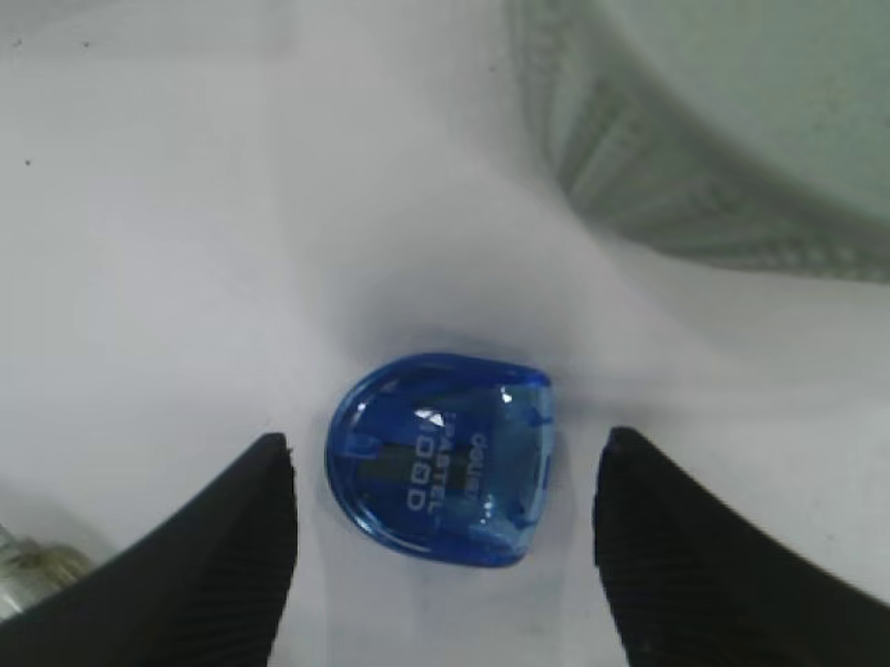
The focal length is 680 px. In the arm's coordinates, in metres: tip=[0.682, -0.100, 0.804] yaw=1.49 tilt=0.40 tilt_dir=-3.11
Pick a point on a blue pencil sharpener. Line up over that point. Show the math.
Blue pencil sharpener: pixel (445, 460)
Where the gripper would land: (441, 450)
Error right in the image ~ 0.000 m
Error up in the image ~ -0.002 m
Image right, in the arm's axes = (cos(yaw), sin(yaw)) = (cos(1.49), sin(1.49)) = (0.081, 0.997)
Image up, in the arm's axes = (-sin(yaw), cos(yaw)) = (-0.997, 0.081)
Move = error right * image right + error up * image up = 0.000 * (0.081, 0.997) + (-0.002) * (-0.997, 0.081) = (0.002, 0.000) m
Target = tip + move = (0.682, -0.100) + (0.002, 0.000) = (0.684, -0.100) m
Distance to move = sqrt(0.002**2 + 0.000**2) = 0.002 m
Lined up already (within 0.02 m)? 0.002 < 0.02, so yes
